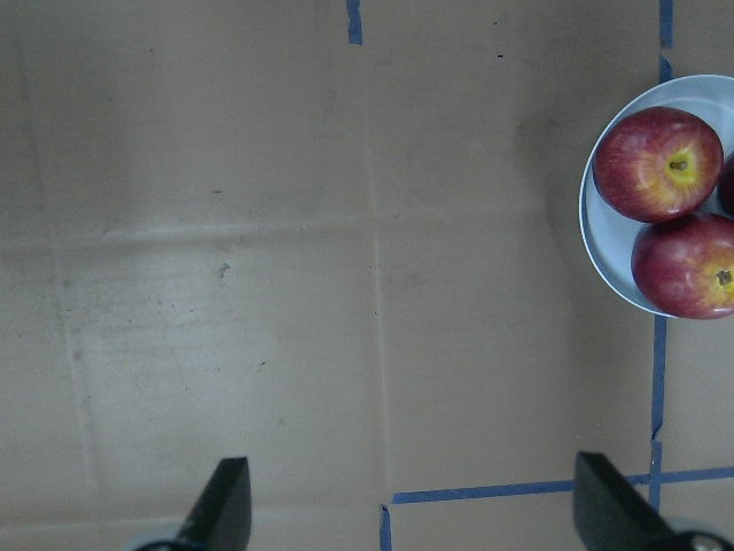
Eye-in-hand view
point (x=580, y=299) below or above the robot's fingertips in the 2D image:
Above.
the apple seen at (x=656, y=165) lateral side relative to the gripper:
Right.
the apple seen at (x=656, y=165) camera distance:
34.8 cm.
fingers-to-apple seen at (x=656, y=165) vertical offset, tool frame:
Up by 11.1 cm.
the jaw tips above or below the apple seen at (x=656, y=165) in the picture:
Below.
